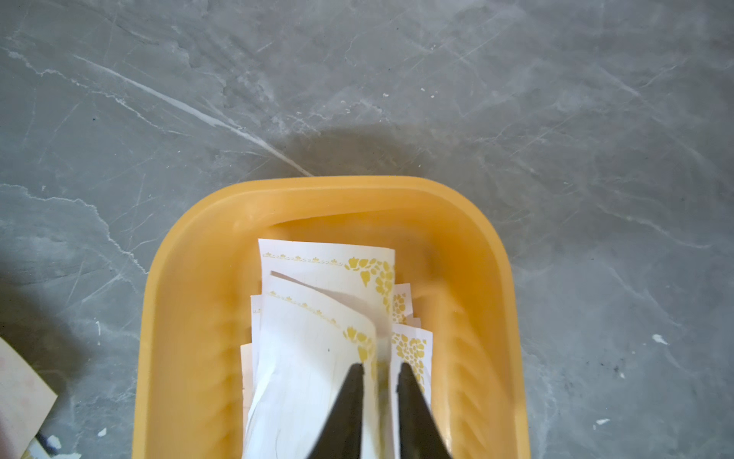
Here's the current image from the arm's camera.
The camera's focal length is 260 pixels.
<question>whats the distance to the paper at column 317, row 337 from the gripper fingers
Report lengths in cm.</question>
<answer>approx. 4.1 centimeters</answer>
